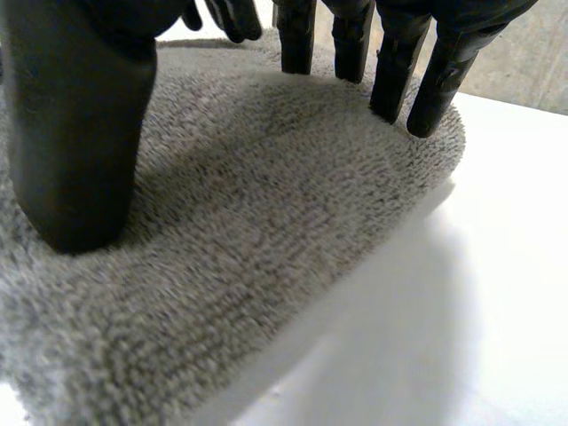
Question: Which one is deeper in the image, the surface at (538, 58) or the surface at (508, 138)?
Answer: the surface at (538, 58)

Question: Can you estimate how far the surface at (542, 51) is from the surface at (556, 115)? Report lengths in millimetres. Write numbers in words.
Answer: ninety-four millimetres

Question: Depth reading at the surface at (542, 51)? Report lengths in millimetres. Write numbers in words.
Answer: four hundred eighty-four millimetres

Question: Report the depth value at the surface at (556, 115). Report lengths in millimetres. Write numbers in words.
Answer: four hundred seventy-five millimetres

